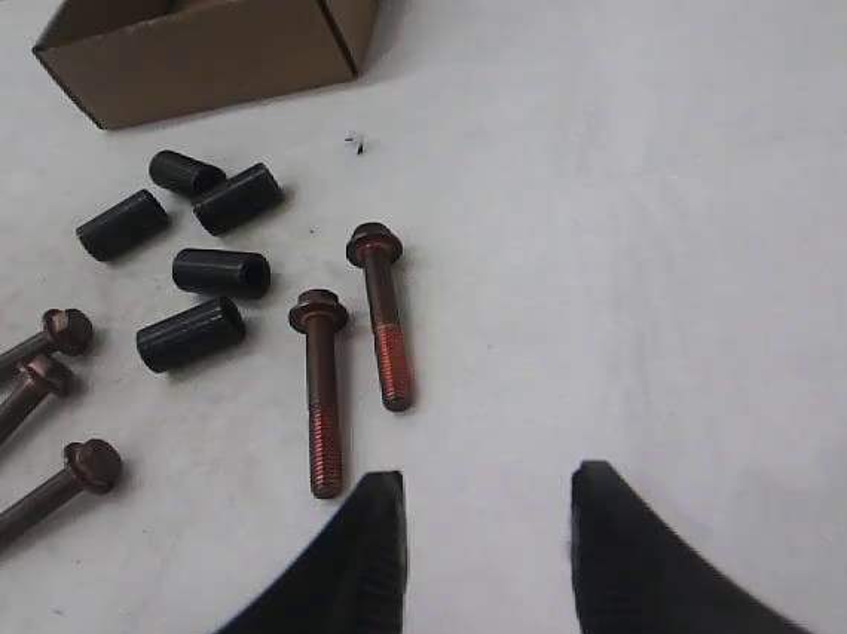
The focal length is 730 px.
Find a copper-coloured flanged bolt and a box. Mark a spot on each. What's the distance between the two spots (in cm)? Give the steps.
Copper-coloured flanged bolt: pixel (45, 377), depth ~ 26.6 cm
Box: pixel (134, 60), depth ~ 34.0 cm
Gap in the image plane ~ 14.2 cm
Depth gap = 34.0 - 26.6 = 7.4 cm
Straight-line distance = sqrt(gap in the image plane**2 + depth gap**2) = sqrt(14.2**2 + 7.4**2) = 16.0 cm
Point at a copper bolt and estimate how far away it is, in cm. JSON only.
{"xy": [94, 463], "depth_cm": 23.8}
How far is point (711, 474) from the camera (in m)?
0.192
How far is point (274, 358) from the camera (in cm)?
25.5
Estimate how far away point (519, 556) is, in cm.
19.2
